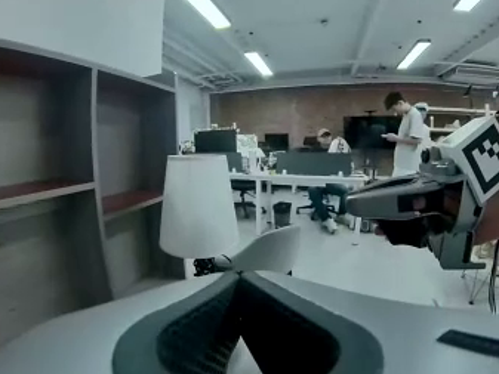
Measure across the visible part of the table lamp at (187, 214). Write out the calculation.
Physical size ≈ 13.3 cm
Endpoints: (162, 214), (234, 214)
Size in the image = 234 − 162 = 72 px
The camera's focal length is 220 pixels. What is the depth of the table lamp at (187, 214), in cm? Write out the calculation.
Distance from the camera = focal length × physical size / size in the image = 220 × 13.3 / 72 = 40.6 cm
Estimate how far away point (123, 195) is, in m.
0.54
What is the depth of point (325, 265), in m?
1.87
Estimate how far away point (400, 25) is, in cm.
252.1
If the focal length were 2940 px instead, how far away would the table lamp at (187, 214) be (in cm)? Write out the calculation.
Distance from the camera = focal length × physical size / size in the image = 2940 × 13.3 / 72 = 543.1 cm
